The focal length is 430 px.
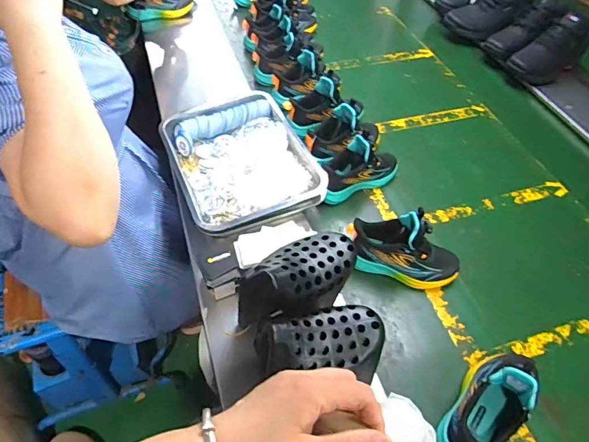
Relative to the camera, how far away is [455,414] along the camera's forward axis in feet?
2.00

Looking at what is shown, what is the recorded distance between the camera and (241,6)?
1.35 metres

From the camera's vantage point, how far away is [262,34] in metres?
1.19

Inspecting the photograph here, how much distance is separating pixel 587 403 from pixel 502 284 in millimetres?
225

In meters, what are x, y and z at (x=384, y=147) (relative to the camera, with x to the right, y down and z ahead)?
(0.215, -0.176, 1.013)

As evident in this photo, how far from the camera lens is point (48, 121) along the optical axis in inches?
15.84

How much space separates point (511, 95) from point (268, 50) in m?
0.72

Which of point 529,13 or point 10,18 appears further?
point 529,13

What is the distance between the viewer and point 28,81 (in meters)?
0.40

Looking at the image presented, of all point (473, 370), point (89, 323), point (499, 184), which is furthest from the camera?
point (499, 184)

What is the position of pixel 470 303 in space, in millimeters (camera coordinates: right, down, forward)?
(327, 152, 798)

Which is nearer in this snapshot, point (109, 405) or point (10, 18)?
point (10, 18)

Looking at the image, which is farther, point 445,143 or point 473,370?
point 445,143

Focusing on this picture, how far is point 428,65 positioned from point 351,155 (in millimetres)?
540

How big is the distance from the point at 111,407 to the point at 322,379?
3.635ft

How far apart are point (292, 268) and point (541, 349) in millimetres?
495

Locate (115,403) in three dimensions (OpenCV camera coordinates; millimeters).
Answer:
(-496, 505, 1187)

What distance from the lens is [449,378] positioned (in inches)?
27.69

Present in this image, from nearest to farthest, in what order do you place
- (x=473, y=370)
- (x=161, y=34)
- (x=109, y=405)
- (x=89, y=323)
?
1. (x=473, y=370)
2. (x=89, y=323)
3. (x=109, y=405)
4. (x=161, y=34)

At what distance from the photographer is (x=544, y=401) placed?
0.68 m

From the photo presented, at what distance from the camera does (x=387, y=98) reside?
1.20m

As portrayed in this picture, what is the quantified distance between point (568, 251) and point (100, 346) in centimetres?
112.7

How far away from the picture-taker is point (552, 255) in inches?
34.25
